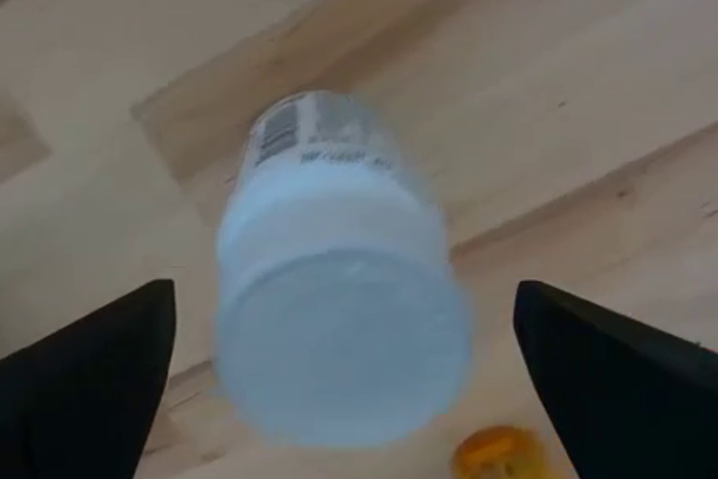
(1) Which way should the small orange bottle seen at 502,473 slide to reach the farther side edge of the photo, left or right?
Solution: left
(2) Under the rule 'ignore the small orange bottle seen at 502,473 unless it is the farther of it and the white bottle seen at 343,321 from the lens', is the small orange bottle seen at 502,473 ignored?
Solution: no
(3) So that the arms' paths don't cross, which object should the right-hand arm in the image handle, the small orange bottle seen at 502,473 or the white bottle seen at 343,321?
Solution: the small orange bottle
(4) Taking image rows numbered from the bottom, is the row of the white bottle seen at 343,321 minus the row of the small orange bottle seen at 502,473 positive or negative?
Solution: positive
